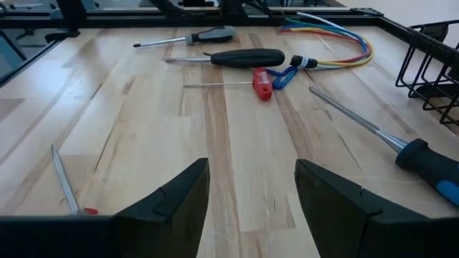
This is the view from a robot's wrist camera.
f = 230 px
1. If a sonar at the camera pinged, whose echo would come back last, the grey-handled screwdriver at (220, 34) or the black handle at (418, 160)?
The grey-handled screwdriver
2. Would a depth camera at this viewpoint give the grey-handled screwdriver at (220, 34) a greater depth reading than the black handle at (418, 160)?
Yes
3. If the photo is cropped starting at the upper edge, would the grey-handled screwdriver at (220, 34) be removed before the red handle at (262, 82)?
Yes
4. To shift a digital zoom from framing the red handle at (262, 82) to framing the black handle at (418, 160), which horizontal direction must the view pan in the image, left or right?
Right
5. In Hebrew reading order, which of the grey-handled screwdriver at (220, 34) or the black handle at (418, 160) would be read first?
The black handle
